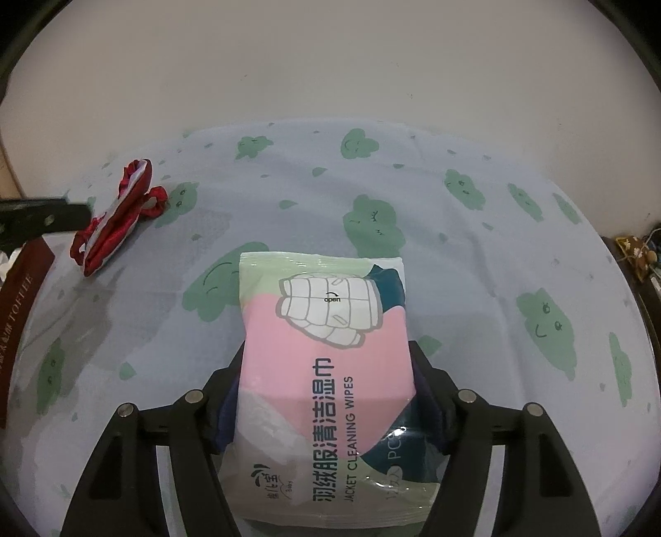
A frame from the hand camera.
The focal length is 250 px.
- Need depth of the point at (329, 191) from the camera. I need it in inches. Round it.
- It's 8 in away.
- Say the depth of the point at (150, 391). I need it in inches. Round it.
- Close to 4 in.
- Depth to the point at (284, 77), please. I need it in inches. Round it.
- Estimated at 10 in.
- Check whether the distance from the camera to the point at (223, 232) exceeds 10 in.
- No
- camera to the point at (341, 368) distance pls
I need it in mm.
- It's roughly 92 mm from the lens.
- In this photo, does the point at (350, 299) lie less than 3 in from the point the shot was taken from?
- No
